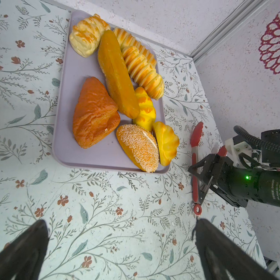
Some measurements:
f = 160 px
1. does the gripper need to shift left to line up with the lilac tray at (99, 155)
Yep
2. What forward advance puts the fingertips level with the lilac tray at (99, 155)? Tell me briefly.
Roughly 8.0 in.
